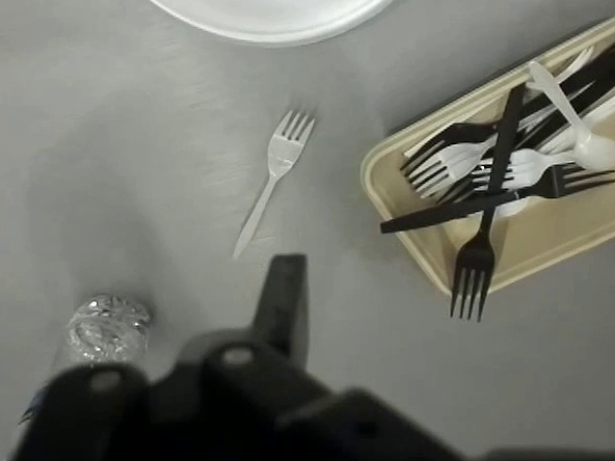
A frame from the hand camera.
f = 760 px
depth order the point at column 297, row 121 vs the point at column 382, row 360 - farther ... The point at column 382, row 360.
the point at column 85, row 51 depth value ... 51.0cm.
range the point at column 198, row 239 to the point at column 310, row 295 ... 10.2cm.
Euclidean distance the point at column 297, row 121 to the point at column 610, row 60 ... 21.3cm.
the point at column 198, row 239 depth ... 60.1cm.
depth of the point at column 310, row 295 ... 63.1cm.
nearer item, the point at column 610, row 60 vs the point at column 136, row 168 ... The point at column 610, row 60.
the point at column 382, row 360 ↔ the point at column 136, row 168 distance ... 27.1cm.
